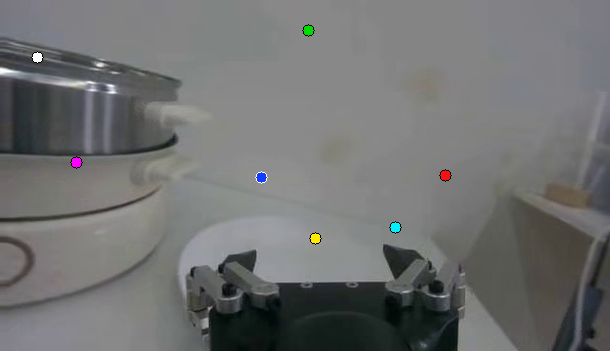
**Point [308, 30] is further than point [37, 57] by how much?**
about 406mm

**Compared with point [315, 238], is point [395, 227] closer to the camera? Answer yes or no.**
no

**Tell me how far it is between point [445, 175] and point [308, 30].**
about 430mm

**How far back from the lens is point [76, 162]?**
about 269mm

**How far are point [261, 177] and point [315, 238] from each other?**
about 238mm

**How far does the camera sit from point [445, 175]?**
about 701mm

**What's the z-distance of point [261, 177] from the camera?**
about 721mm

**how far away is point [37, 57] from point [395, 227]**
about 677mm

